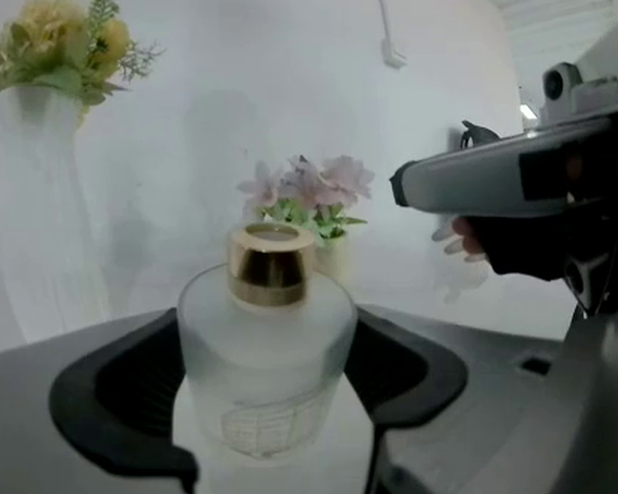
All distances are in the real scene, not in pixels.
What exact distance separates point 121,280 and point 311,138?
565 millimetres

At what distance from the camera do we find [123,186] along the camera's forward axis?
0.348 meters

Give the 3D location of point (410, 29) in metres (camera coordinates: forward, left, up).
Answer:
(0.613, -0.446, 0.807)

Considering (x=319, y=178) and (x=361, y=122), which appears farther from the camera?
(x=361, y=122)

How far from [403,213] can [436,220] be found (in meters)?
0.232

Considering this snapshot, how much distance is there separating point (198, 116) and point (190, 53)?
0.152 m

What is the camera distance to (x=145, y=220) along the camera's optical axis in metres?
0.390

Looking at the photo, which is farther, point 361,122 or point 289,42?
point 361,122

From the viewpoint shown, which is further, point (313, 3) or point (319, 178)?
point (313, 3)

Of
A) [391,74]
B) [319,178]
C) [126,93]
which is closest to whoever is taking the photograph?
[319,178]

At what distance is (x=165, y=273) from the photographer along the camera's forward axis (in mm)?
433

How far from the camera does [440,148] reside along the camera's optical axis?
82.0 centimetres

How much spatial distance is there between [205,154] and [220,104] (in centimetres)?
12.1

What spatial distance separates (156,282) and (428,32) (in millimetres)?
1336

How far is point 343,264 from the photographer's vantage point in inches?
13.03

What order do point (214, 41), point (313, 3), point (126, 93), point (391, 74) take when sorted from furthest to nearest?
point (391, 74)
point (313, 3)
point (214, 41)
point (126, 93)

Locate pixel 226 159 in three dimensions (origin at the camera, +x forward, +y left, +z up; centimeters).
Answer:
(44.2, 17.7, 19.0)

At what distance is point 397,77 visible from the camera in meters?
0.625

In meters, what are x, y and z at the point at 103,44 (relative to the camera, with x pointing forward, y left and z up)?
(0.091, 0.168, 0.167)

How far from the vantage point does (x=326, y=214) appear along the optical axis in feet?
0.866

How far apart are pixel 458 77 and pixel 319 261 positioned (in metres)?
1.200

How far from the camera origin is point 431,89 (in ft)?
2.391

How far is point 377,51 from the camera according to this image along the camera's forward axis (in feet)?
1.840
